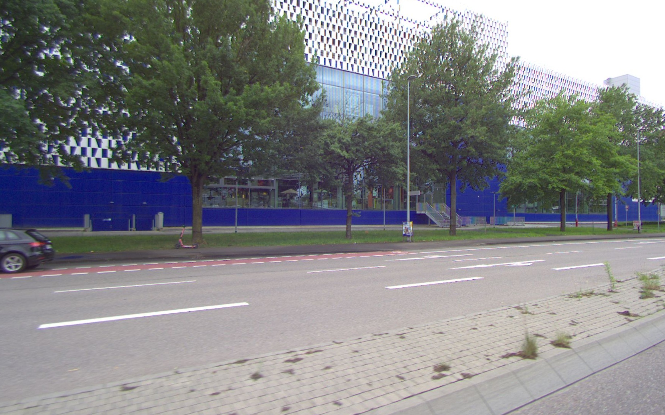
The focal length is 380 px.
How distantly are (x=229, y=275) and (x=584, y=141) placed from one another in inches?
1431

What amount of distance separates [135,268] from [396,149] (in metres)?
17.7

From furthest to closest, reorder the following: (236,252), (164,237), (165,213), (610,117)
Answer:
(610,117), (165,213), (164,237), (236,252)

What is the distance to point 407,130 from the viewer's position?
28.5 metres

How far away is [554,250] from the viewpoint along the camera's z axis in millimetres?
17119

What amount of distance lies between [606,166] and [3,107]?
4278cm

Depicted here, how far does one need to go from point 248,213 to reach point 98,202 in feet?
41.2

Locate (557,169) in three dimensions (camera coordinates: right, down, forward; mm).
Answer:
(20980, -3444, 34816)

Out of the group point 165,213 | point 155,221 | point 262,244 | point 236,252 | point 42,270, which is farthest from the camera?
point 165,213

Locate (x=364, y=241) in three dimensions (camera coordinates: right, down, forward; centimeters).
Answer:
(190, 192, 2201)

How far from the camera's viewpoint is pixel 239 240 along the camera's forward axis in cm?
2187

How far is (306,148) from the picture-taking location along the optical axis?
21591 millimetres

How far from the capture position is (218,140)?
72.2 feet

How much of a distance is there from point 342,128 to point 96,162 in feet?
68.3

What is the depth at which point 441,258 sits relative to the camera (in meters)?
13.9

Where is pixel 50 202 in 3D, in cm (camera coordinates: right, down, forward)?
(-2201, -35, 2959)

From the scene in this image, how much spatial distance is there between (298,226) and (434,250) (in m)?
19.6

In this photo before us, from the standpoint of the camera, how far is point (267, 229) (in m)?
29.5

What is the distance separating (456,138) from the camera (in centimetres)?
2593

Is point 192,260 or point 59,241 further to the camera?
point 192,260

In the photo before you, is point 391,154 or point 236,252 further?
point 391,154

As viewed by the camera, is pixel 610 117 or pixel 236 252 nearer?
pixel 236 252

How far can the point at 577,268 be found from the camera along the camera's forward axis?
10.7 metres
